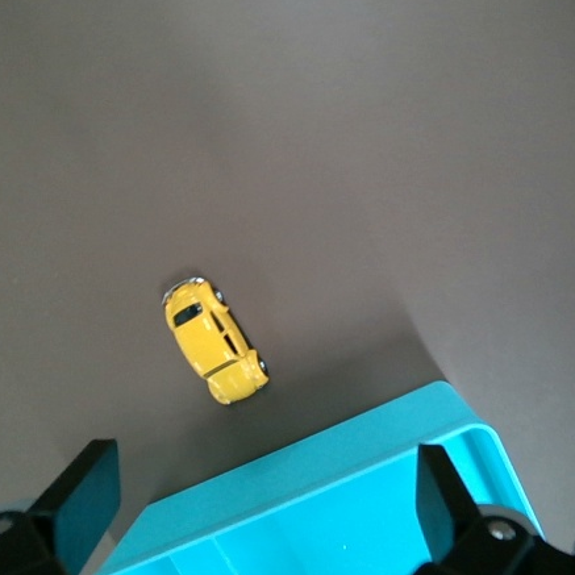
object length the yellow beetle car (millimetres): 107
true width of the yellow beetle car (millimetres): 48
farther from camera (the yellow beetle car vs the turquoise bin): turquoise bin
